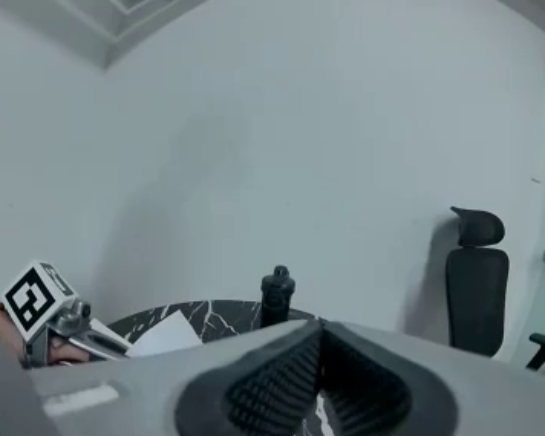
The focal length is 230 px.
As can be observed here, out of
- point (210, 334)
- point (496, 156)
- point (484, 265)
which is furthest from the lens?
point (496, 156)

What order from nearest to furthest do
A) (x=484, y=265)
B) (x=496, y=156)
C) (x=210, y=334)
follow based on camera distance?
(x=210, y=334), (x=484, y=265), (x=496, y=156)

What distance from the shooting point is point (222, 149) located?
3.150ft

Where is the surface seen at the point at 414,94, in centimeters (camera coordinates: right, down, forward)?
(63.1, -57.7, 84.9)

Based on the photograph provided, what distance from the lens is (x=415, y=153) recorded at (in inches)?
34.63

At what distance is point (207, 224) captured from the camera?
3.281 feet

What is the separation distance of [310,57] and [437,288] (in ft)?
4.113

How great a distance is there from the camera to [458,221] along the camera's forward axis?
34.97 inches

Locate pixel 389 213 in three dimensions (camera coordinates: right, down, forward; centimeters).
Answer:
(50.8, -1.8, 92.1)

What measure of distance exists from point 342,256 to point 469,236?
54.8cm

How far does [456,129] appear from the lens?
84.1cm

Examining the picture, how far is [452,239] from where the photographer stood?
901mm

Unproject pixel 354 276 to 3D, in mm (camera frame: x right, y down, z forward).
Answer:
(357, 263, 966)

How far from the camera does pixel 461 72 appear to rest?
2.630 ft

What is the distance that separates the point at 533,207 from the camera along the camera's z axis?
820 millimetres

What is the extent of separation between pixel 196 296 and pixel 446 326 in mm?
1274

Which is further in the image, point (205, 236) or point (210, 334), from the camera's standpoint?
point (205, 236)

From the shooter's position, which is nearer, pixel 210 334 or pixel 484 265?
pixel 210 334

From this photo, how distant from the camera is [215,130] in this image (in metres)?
0.955

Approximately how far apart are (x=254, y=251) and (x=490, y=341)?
1.164m

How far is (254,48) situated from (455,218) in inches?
48.42

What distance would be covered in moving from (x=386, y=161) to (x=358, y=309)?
69.2cm

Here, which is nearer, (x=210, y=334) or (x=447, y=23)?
(x=210, y=334)
